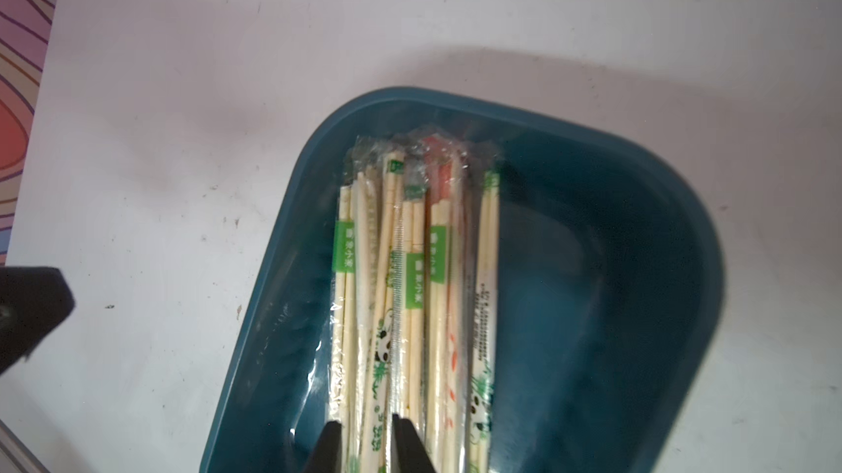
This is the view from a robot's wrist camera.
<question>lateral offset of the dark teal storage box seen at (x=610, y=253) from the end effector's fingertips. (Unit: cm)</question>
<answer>11.7 cm right</answer>
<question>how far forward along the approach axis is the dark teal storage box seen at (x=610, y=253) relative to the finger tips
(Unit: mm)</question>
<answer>roughly 84 mm</answer>
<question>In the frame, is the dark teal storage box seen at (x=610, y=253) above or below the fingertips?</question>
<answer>above</answer>
